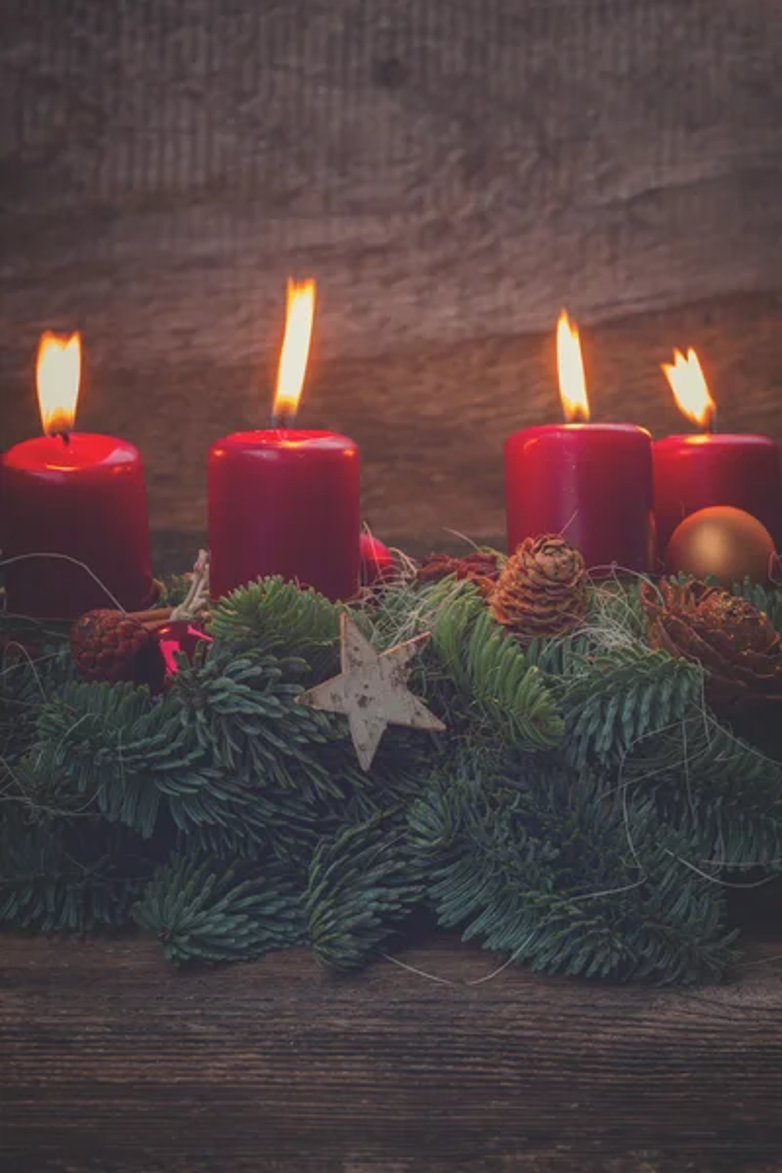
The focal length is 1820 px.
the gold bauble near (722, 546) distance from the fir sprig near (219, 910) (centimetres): 26.7
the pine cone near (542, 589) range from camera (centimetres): 70.8
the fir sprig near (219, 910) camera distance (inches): 25.4
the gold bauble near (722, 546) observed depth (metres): 0.764
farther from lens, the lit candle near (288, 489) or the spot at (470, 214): spot at (470, 214)
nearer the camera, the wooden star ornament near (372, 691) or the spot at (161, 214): wooden star ornament near (372, 691)
